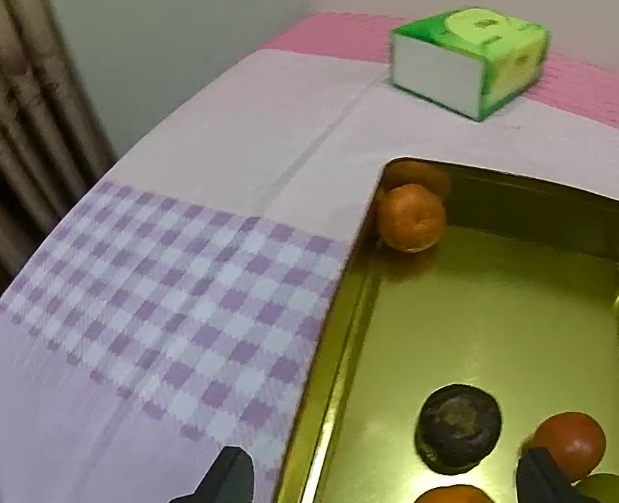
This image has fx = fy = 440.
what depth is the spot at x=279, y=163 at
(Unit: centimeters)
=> 32.9 cm
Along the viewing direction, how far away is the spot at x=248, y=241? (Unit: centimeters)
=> 27.8 cm
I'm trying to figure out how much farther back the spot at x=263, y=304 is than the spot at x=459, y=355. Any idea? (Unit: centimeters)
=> 3.8 cm
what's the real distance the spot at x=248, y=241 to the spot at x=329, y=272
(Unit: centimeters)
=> 5.9 cm
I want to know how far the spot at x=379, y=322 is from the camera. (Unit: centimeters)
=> 22.5 cm
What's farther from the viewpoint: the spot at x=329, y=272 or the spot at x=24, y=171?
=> The spot at x=24, y=171
